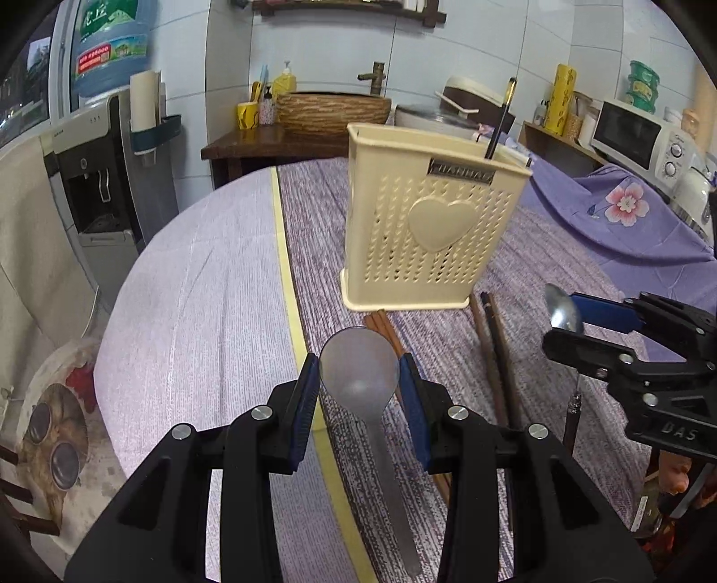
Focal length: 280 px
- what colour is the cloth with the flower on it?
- purple
- Could you figure out which of the cream perforated utensil holder at (x=430, y=224) and the matte grey spoon at (x=360, y=368) is farther away?
- The cream perforated utensil holder.
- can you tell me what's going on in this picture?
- a black gripper is over a cloth-covered table with a spoon between its jaws, near some chopsticks and a plastic basket with a heart on it, with a water dispenser, a basin and a microwave in the background.
